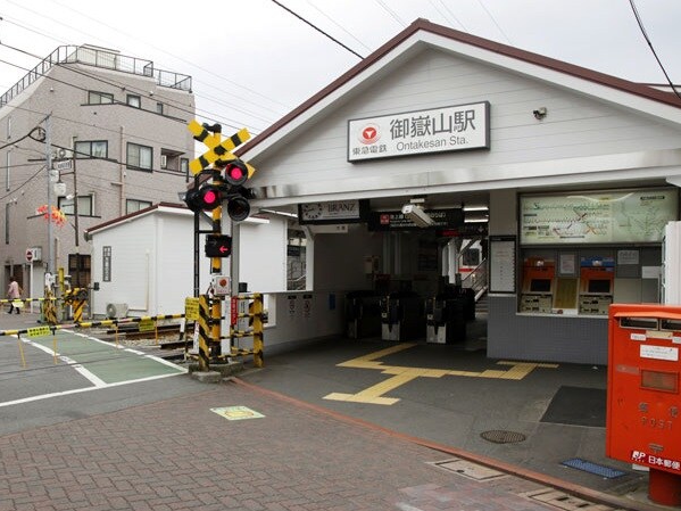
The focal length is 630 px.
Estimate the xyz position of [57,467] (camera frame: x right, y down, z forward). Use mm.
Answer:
(-2654, 1983, 5822)

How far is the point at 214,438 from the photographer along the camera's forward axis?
696 centimetres

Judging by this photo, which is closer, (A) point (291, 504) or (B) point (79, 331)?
(A) point (291, 504)

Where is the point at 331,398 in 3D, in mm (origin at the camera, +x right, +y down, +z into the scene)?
(-135, 2098, 9235)

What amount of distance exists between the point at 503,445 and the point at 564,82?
17.4 ft

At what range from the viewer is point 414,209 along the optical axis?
37.0 ft

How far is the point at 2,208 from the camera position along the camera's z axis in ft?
126

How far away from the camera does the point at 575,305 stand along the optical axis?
1177cm

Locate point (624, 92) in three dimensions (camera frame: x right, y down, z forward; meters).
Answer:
(3.87, -2.22, 8.75)

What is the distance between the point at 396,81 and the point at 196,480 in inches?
303

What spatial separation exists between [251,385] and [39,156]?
30.0m

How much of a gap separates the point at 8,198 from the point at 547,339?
35523 mm

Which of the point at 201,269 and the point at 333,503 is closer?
the point at 333,503

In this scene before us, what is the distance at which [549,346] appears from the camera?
11.8 meters

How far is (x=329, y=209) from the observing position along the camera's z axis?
12953 millimetres

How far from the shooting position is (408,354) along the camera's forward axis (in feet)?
43.2

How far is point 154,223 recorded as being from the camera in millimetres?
21423

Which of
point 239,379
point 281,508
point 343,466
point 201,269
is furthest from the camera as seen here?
point 201,269

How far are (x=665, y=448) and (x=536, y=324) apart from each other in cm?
680

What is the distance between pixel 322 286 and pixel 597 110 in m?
8.22

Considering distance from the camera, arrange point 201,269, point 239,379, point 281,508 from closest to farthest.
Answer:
point 281,508, point 239,379, point 201,269

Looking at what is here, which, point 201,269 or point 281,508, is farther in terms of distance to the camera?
point 201,269

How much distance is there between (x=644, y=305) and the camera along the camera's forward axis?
5540mm
